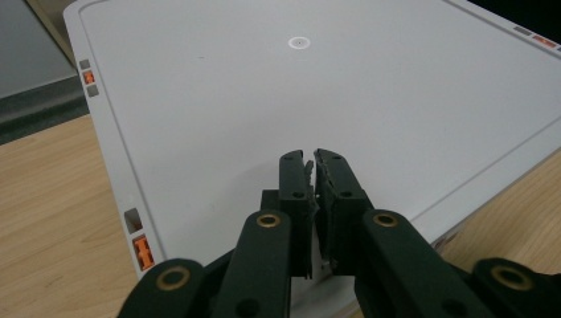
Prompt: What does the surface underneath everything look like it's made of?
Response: It looks like light wood or a wood-effect laminate.

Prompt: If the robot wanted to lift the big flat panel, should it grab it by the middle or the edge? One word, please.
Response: Edge

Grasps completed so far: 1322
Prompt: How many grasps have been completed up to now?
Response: 1322 grasps

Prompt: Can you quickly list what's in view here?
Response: Black gripper, pale flat panel with orange clips, wooden surface

Prompt: farther from camera: the spot at pixel (512, 151) than the spot at pixel (465, 51)?
Response: No

Prompt: Is the white lid at (330, 85) less than 9.9 cm from the camera?
Response: No

Prompt: Are the camera and the spot at pixel (167, 143) less than 20 cm apart?
Response: Yes

